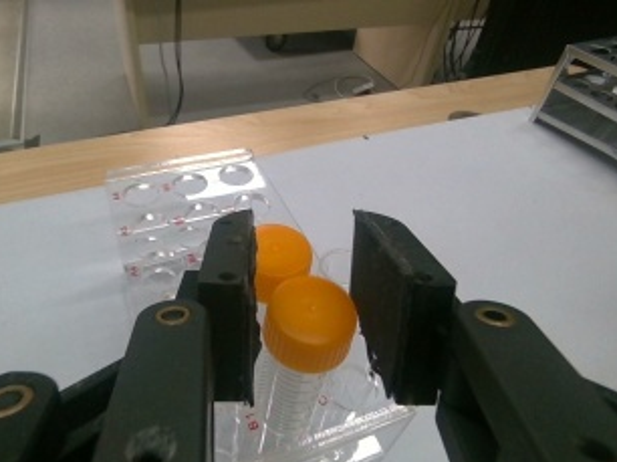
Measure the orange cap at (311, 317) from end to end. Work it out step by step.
Actual span ≈ 2.0 cm
Endpoints: (296, 370), (323, 279)
Apparent span = √((323 - 296)² + (370 - 279)²) = 95 px
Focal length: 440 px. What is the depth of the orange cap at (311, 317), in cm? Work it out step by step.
Depth = focal length · actual span / apparent span = 440 · 2.0 / 95 = 9.3 cm
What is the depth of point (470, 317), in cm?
7.0
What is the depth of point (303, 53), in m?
2.201
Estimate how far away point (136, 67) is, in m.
1.449
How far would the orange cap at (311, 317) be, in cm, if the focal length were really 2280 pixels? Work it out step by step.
Depth = focal length · actual span / apparent span = 2280 · 2.0 / 95 = 48.0 cm
